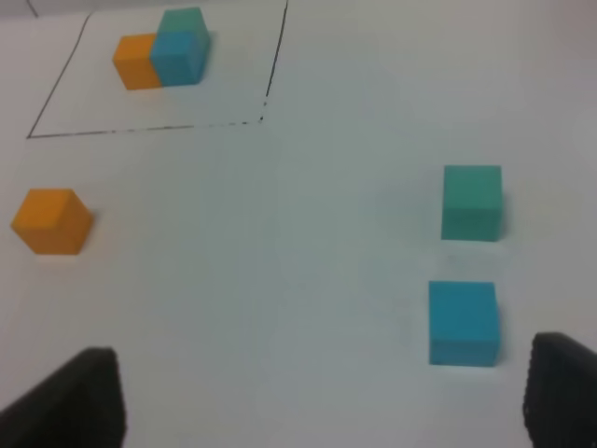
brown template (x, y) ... brown template not found
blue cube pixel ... (462, 322)
